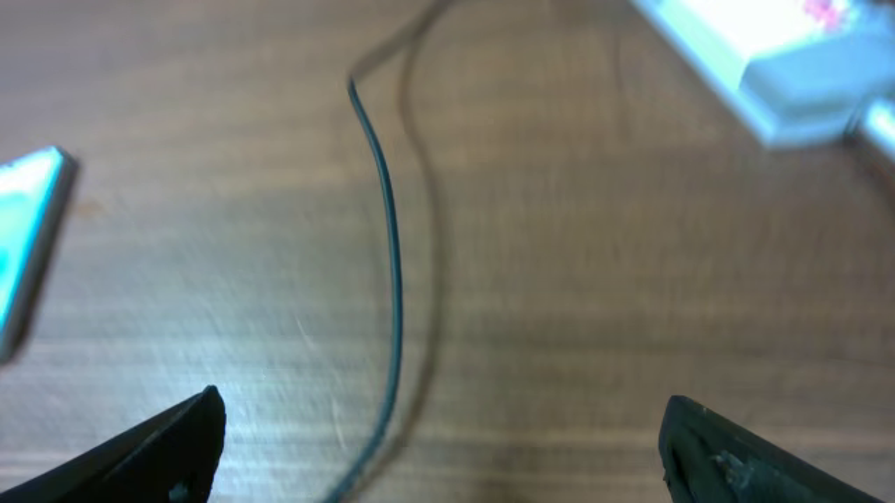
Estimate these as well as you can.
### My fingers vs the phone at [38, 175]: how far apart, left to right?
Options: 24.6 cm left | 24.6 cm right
24.6 cm left

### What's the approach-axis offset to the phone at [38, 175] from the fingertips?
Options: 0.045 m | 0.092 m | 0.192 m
0.192 m

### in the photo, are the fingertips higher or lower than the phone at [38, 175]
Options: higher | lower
lower

